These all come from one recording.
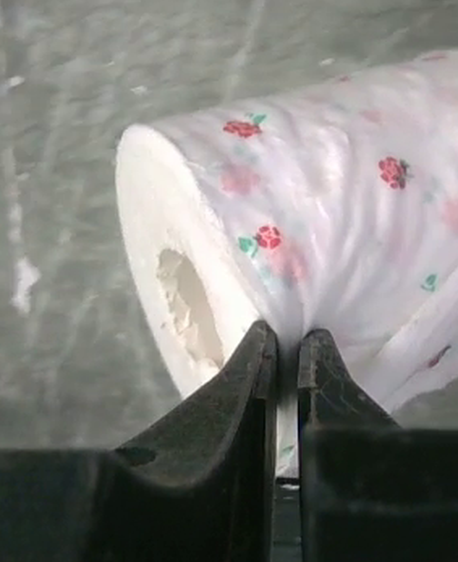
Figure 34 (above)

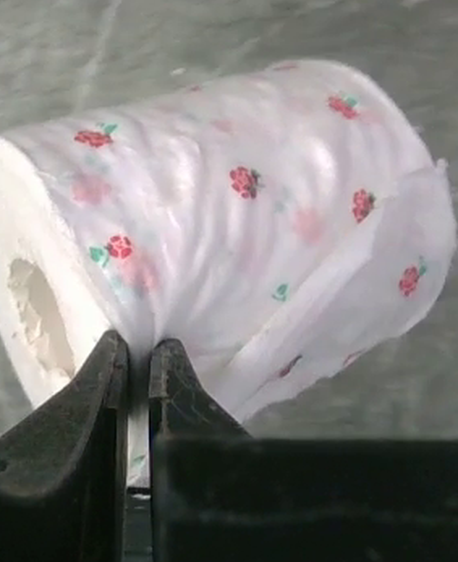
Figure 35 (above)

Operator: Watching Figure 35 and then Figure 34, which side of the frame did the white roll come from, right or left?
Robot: Left
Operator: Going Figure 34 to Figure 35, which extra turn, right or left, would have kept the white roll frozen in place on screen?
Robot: Left
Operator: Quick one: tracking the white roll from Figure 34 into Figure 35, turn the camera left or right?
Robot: Left
